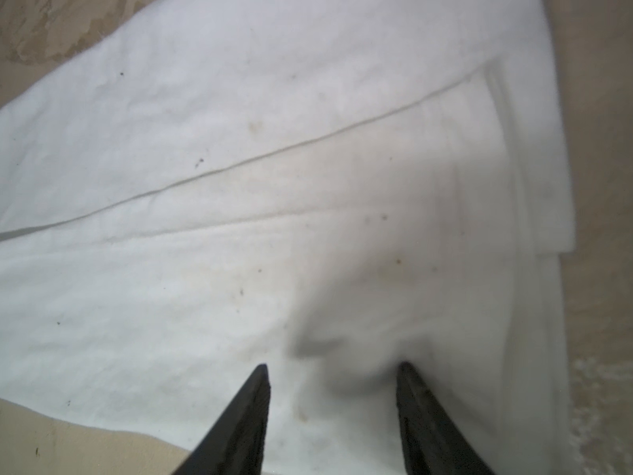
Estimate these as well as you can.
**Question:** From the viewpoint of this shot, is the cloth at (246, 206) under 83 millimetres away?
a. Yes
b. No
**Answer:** b

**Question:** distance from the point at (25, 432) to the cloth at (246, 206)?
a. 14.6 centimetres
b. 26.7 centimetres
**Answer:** b

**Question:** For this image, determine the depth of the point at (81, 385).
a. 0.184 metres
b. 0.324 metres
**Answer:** a

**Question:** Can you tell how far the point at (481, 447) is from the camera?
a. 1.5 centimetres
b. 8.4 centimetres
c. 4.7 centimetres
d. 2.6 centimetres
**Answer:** b

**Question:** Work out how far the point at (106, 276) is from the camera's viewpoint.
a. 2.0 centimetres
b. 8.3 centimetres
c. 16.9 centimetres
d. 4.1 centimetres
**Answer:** c

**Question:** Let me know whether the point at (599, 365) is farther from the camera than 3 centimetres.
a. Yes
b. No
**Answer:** a

